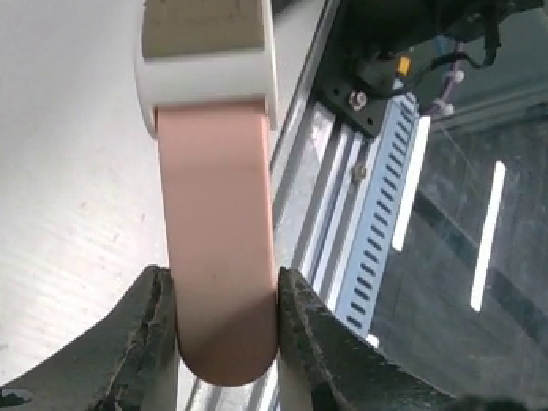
**Which object has the greater depth, the point at [217, 263] or the point at [46, 392]?**
the point at [217, 263]

**Estimate depth: the point at [242, 329]. Give it in m.**
roughly 0.129 meters

**What's the distance from my viewpoint to the point at [461, 73]? Give it in m.**
roughly 0.572 meters

**Give me the range from the camera to the point at [54, 30]. Give it in m.**
roughly 0.326 meters

**Distance of the point at [461, 73] relative to the point at [54, 30]? Give it in m.**
roughly 0.380 meters

**Measure the point at [217, 263] to the point at [46, 392], straight line. Give it in m.**
roughly 0.057 meters

**Is the point at [223, 275] or the point at [334, 264] the nearer one?**
the point at [223, 275]

